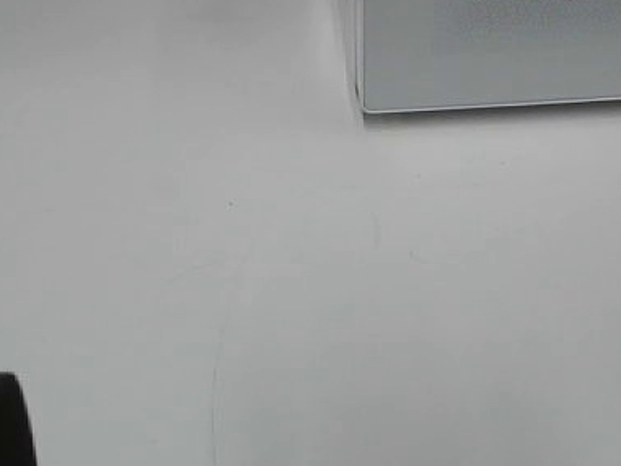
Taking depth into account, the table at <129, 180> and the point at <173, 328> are 0.125 meters apart.
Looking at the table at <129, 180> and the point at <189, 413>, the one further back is the table at <129, 180>.
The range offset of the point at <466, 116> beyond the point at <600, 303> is 0.110 meters.
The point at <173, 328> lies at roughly 0.444 meters from the camera.
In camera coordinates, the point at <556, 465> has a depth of 0.377 meters.
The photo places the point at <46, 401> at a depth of 0.418 meters.
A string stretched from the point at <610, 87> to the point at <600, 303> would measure 0.165 meters.
